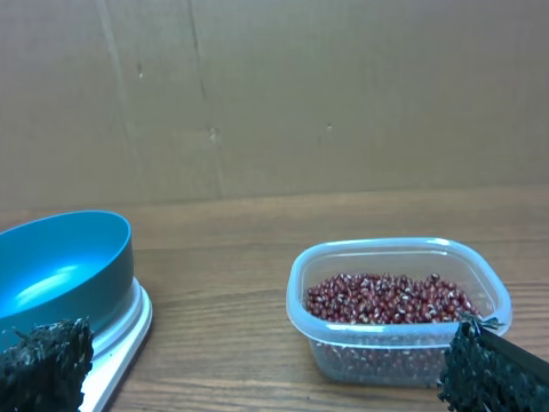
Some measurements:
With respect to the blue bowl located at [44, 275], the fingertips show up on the right side of the frame.
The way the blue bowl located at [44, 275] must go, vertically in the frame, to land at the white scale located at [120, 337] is down.
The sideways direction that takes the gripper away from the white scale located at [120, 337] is right.
